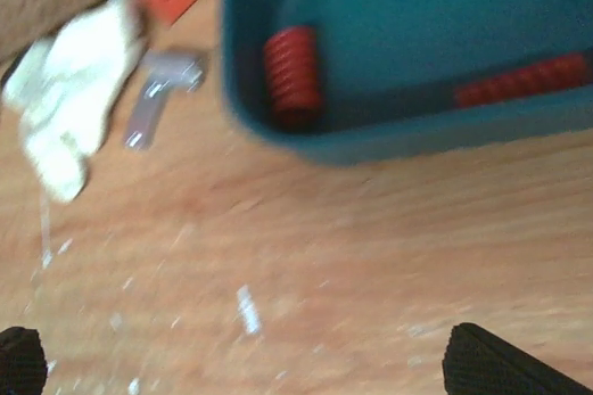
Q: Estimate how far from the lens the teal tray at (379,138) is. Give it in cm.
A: 19.5 cm
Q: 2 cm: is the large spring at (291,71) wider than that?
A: Yes
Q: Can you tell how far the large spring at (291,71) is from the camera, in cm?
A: 25.6 cm
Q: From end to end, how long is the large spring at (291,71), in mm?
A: 58 mm
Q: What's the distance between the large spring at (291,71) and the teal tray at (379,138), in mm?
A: 83 mm
